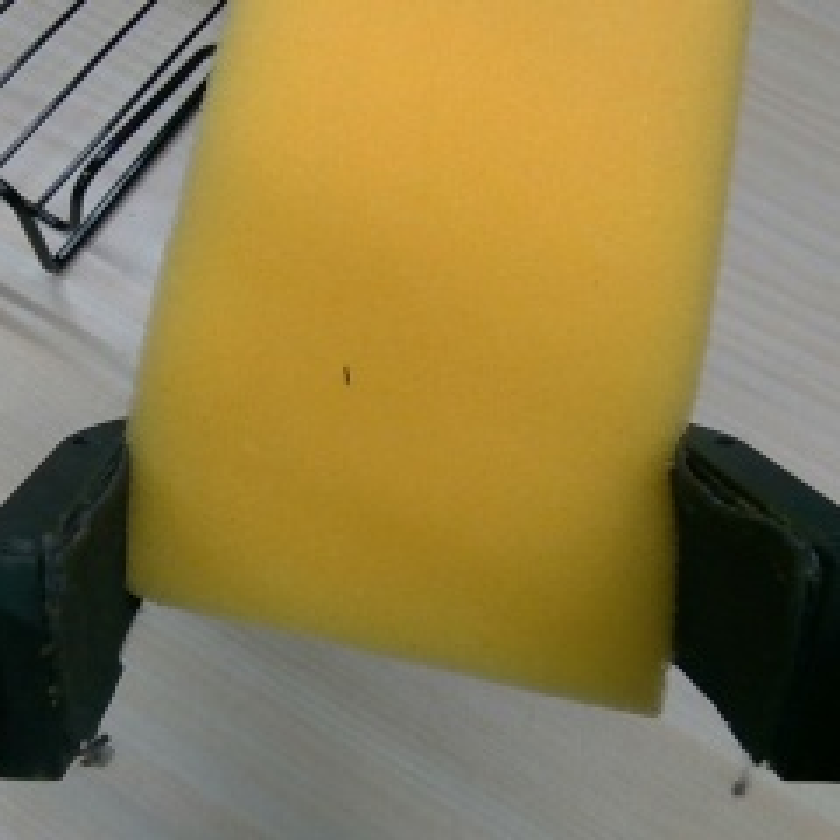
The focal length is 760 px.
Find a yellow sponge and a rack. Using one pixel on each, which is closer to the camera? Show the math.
Yellow sponge: at (425, 348), depth ≈ 9.0 cm
Rack: at (36, 92), depth ≈ 26.9 cm
Comparison: 9.0 < 26.9
Closer to the camera: yellow sponge
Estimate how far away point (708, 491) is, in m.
0.084
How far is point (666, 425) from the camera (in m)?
0.091
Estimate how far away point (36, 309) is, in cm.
24.0
